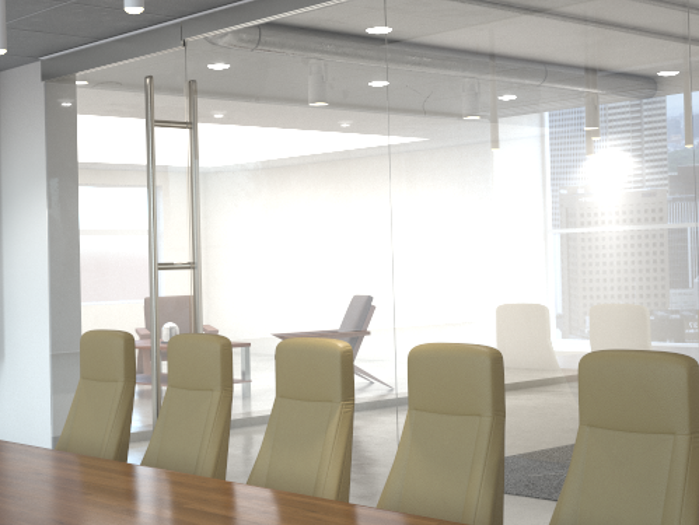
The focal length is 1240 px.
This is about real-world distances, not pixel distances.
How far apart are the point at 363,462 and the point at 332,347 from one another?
2.57 metres

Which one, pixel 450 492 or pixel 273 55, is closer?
pixel 450 492

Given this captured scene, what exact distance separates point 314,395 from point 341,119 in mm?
2826

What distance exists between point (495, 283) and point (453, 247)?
36 centimetres

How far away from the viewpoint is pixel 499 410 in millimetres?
4569

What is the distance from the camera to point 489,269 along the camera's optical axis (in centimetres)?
683

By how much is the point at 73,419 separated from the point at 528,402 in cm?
240

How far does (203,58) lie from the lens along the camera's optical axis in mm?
8650

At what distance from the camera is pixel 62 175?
10049 mm

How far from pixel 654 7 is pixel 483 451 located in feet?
8.68

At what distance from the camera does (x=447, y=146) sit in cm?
703

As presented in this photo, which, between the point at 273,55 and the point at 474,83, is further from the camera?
the point at 273,55

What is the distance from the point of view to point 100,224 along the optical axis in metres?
9.65

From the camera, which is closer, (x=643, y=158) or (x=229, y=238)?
(x=643, y=158)

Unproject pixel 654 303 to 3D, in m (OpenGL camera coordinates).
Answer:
(1.48, -0.19, -6.09)

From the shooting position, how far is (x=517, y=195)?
263 inches

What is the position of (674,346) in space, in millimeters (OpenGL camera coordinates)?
(1550, -399, -6014)

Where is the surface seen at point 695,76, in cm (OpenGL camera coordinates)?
(163, 88, -590)

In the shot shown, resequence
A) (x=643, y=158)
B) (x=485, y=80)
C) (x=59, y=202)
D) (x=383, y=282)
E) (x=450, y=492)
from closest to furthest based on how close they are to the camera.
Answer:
(x=450, y=492), (x=643, y=158), (x=485, y=80), (x=383, y=282), (x=59, y=202)

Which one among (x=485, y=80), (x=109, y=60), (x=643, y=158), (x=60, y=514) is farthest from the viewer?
(x=109, y=60)

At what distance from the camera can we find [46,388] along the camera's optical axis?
10.3 meters

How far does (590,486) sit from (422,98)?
3.46 metres

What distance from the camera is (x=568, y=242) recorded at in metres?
6.44
